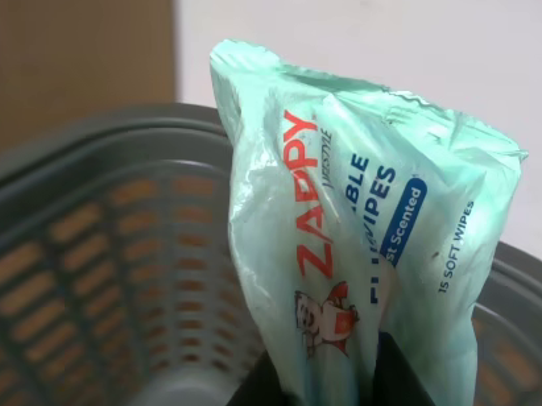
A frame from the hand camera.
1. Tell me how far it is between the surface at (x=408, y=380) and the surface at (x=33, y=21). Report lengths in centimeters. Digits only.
45.5
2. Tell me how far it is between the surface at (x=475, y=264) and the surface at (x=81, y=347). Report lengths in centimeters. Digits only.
29.7
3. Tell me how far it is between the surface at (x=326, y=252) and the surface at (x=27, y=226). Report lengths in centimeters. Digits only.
20.0
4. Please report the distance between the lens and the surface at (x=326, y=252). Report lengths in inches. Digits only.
3.2
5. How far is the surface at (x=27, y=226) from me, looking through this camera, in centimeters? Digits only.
23.0
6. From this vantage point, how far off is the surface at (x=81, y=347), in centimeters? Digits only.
31.0
